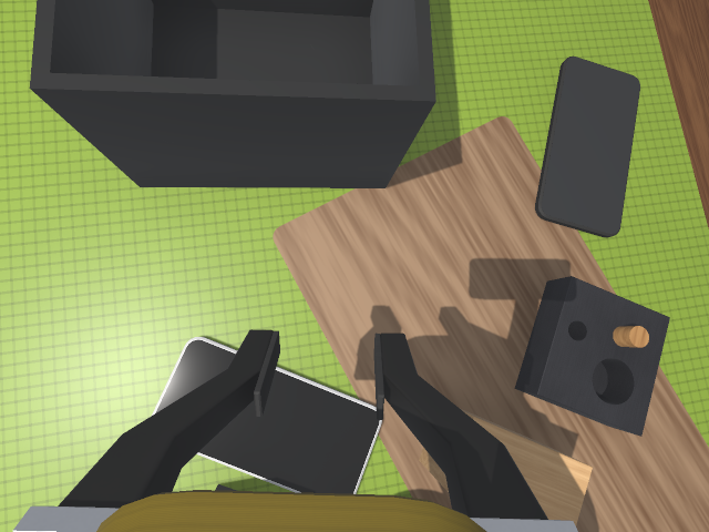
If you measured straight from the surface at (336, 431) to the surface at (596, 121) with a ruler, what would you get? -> About 0.326 metres.
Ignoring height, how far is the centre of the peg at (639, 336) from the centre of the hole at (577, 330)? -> About 0.034 metres.
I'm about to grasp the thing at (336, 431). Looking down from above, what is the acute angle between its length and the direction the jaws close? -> About 21°.
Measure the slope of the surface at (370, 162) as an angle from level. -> About 90°.
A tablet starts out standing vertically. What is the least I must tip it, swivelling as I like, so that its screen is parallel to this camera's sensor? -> About 79°.
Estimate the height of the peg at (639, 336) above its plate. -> About 0.016 metres.
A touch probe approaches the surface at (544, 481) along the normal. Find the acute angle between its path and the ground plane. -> About 90°.
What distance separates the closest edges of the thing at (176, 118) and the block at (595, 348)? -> About 0.148 metres.
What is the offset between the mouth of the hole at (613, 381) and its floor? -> About 0.026 metres.
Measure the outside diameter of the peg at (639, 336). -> About 0.015 metres.
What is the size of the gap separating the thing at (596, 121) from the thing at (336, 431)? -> About 0.199 metres.
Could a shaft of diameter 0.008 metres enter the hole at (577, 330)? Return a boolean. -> True
